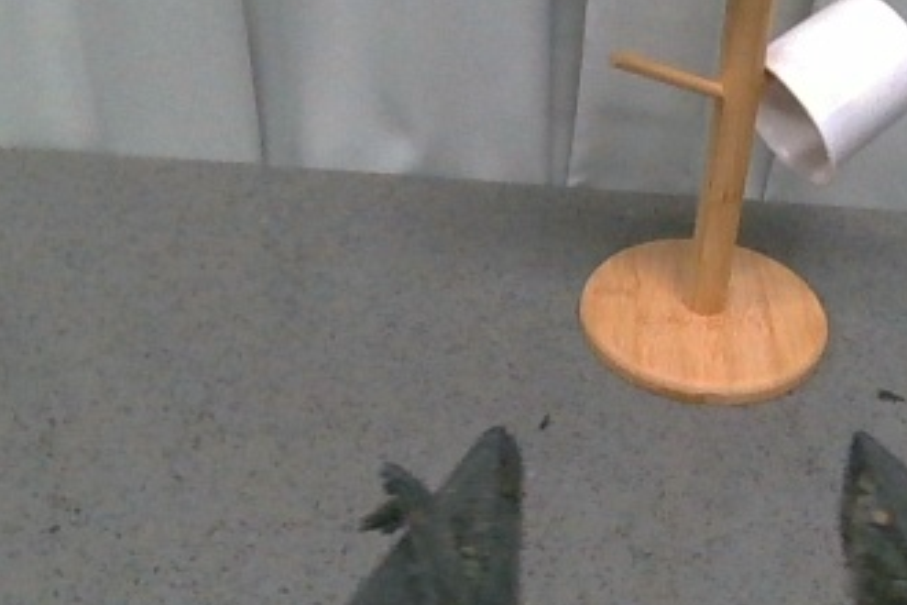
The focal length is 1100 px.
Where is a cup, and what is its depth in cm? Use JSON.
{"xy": [850, 70], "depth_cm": 50.2}
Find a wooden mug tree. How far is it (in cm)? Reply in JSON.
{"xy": [696, 317], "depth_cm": 57.7}
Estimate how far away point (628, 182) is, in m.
0.703
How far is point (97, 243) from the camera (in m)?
0.623
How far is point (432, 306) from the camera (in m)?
0.591
